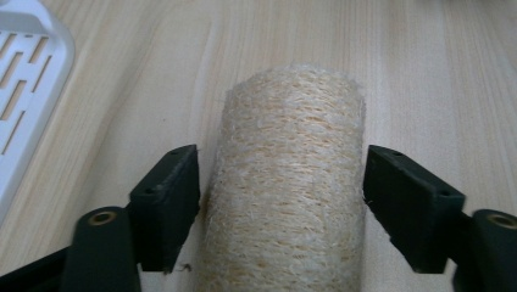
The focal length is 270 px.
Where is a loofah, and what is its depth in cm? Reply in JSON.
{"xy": [282, 243], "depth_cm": 6.2}
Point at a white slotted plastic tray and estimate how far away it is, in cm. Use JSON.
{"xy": [37, 40], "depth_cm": 13.8}
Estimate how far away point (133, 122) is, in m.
0.124
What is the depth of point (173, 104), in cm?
12.7
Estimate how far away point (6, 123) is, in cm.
12.3
